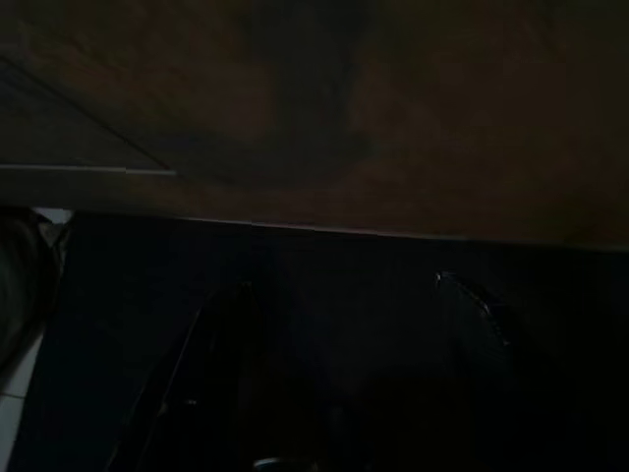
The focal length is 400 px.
How far is the spot at (164, 178) from where the picture was taken?
A) 14.1 centimeters B) 52.5 centimeters C) 27.3 centimeters D) 101.1 centimeters
Answer:
B) 52.5 centimeters
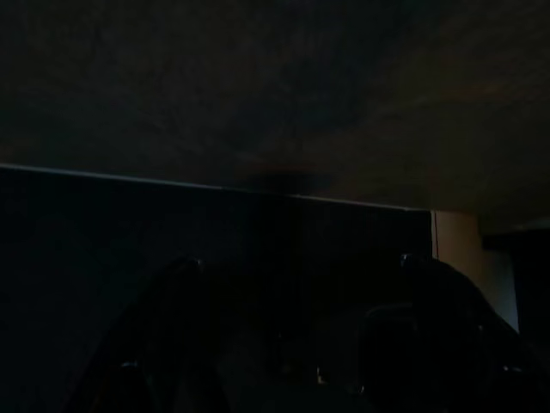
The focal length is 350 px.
How far is the spot at (8, 59) from where the picture was taken?
A) 10.3 centimeters B) 15.0 centimeters C) 7.0 centimeters D) 22.0 centimeters
Answer:
D) 22.0 centimeters
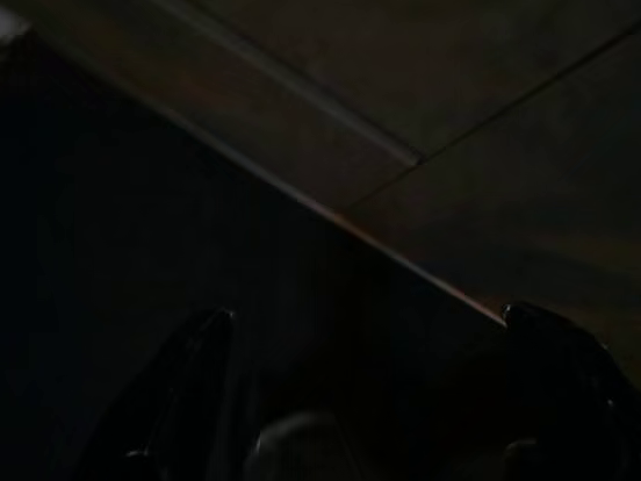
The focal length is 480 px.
How far is the spot at (513, 69) from where the picture was taken?
A) 38.1 centimeters B) 24.1 centimeters C) 9.6 centimeters D) 15.2 centimeters
Answer:
B) 24.1 centimeters
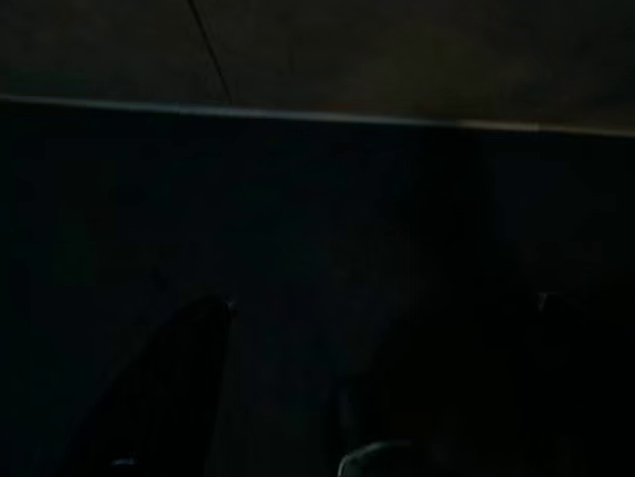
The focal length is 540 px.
How far is the spot at (467, 59) from where the picture was taken?
A) 80.2 centimeters B) 41.9 centimeters
Answer:
B) 41.9 centimeters
